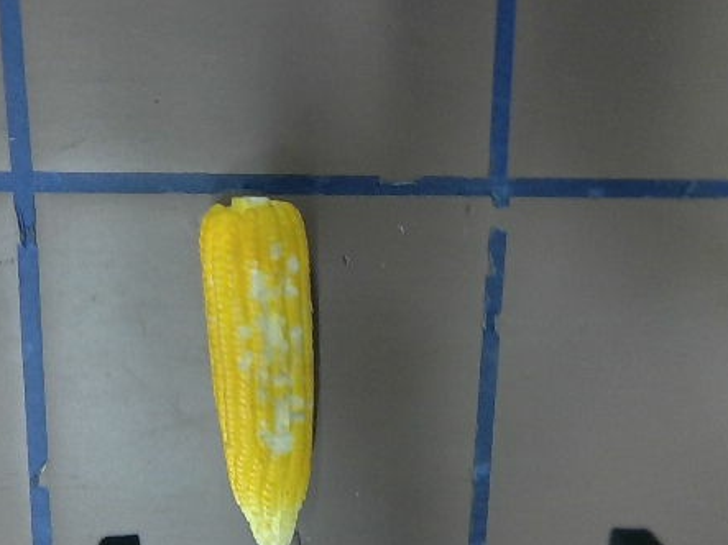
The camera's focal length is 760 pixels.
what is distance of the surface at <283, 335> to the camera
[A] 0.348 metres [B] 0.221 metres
[A] 0.348 metres
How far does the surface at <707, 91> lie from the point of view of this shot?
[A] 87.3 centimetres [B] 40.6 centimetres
[B] 40.6 centimetres
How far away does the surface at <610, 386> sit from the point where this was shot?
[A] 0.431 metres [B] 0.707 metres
[A] 0.431 metres
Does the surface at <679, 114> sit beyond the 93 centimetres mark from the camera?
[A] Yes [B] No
[B] No
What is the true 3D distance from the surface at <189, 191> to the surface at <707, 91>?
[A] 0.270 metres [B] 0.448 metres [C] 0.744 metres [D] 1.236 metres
[A] 0.270 metres
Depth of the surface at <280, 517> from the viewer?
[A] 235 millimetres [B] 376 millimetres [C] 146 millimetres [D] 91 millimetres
[B] 376 millimetres
